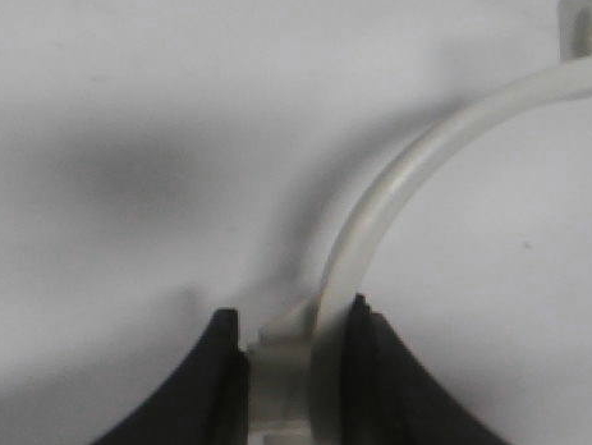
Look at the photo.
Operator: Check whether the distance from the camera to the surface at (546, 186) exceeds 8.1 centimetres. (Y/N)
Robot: Y
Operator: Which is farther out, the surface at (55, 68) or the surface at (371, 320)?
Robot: the surface at (55, 68)
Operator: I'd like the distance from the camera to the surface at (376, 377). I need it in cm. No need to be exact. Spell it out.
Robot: ten centimetres
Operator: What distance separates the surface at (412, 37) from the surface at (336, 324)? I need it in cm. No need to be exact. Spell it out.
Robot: eight centimetres
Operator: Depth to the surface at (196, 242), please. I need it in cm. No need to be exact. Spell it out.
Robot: fifteen centimetres
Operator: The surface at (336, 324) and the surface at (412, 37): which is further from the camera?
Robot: the surface at (412, 37)
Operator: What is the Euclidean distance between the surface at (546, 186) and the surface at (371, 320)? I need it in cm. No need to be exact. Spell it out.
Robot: nine centimetres
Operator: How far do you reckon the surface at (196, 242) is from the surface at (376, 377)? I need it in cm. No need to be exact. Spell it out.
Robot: seven centimetres
